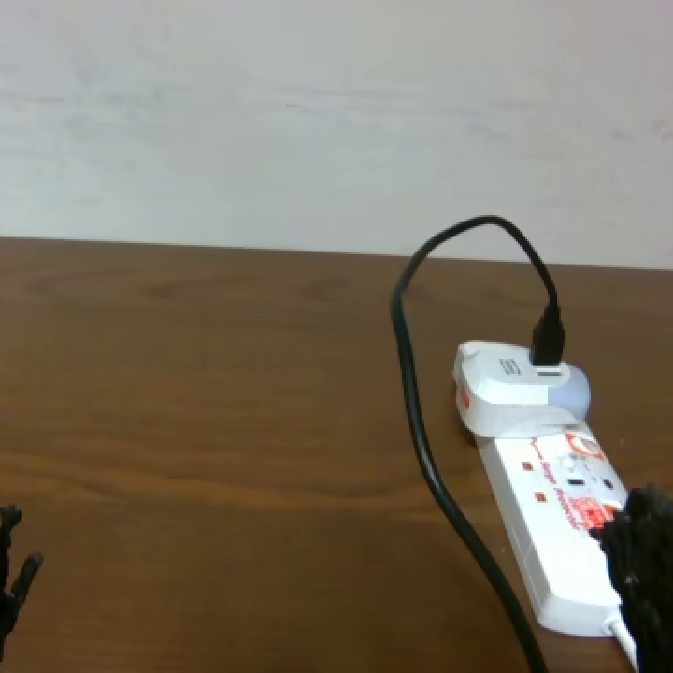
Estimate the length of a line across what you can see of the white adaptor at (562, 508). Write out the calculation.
Actual span ≈ 15.6 cm
Opposite edges: (504, 344), (607, 636)
Span in pixels = √((607 − 504)² + (636 − 344)²) = 310 px
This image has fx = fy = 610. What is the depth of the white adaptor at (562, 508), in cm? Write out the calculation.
Distance from the camera = focal length × actual span / span in pixels = 610 × 15.6 / 310 = 30.7 cm
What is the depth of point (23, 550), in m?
0.29
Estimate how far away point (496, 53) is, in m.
0.53
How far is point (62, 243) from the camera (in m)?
0.62
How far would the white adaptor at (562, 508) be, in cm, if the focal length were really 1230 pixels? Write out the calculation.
Distance from the camera = focal length × actual span / span in pixels = 1230 × 15.6 / 310 = 61.9 cm
